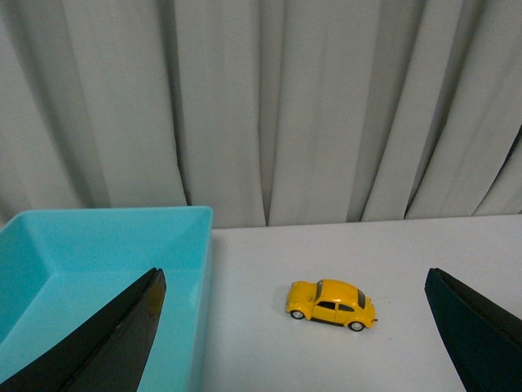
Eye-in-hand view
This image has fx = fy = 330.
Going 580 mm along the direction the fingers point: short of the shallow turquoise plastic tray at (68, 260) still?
No.

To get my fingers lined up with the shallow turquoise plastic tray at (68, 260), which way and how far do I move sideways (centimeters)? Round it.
left: 27

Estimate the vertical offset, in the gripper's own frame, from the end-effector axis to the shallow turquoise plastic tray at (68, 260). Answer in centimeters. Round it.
down: 22

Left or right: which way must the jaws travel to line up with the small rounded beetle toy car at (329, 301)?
right

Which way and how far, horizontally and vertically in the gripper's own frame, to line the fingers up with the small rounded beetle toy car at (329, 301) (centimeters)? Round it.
right: 7, down: 22

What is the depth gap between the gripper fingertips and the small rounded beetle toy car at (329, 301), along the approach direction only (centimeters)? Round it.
19

